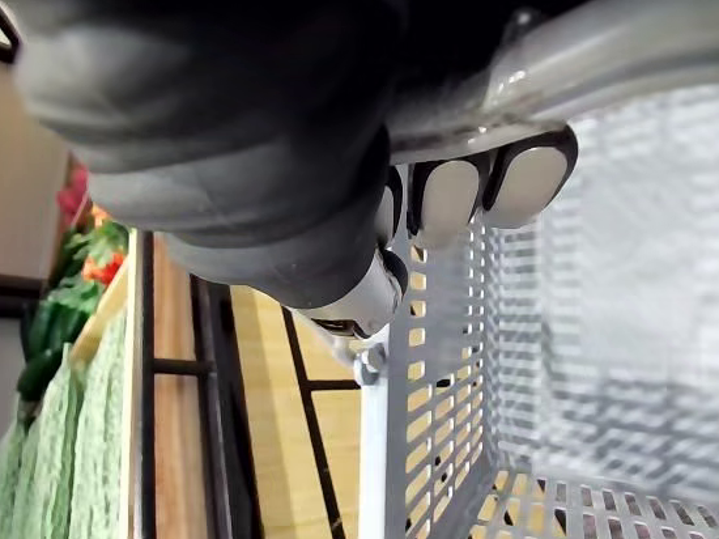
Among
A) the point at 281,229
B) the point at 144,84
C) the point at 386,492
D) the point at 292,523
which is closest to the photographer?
the point at 144,84

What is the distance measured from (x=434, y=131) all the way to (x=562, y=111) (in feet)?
0.07

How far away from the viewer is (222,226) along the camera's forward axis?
0.07 meters

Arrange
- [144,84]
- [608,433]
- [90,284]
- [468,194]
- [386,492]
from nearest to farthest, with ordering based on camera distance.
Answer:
[144,84] → [468,194] → [386,492] → [608,433] → [90,284]

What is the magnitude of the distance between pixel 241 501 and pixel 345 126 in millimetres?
461

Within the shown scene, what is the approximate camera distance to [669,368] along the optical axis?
9.98 inches

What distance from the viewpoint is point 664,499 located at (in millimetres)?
235

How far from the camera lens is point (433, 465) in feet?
0.72

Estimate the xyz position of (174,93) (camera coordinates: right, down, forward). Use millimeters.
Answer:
(-21, -20, 46)

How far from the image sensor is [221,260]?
2.91 inches

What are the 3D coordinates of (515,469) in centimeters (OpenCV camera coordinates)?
(11.3, 14.4, 27.8)

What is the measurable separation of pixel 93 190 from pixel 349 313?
0.180ft

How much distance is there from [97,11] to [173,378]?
0.50 m

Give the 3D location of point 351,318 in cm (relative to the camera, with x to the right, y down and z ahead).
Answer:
(-0.2, 1.2, 9.6)

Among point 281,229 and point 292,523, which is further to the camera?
point 292,523

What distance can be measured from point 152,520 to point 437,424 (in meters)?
0.31

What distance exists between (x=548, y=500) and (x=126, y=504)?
1.186 ft

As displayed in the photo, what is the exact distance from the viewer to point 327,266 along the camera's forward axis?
0.255 ft

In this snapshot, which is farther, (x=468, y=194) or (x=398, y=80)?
(x=468, y=194)

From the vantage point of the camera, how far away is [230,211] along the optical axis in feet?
0.20

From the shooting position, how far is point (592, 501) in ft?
0.78

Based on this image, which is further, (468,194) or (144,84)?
(468,194)

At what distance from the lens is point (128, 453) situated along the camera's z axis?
391 mm
